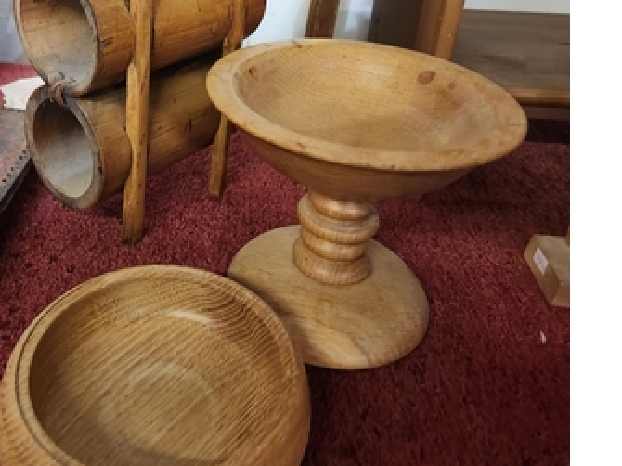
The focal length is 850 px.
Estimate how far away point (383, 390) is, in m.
0.576
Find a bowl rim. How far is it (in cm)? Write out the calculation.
Location: (351, 153)
Edges: (210, 93), (522, 138)
Apparent size = √((522 - 210)² + (138 - 93)²) = 315 px
Real size ≈ 18.9 cm
Distance = focal length × real size / apparent size = 850 × 18.9 / 315 = 51.0 cm
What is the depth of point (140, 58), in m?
0.627
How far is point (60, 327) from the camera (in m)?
0.528
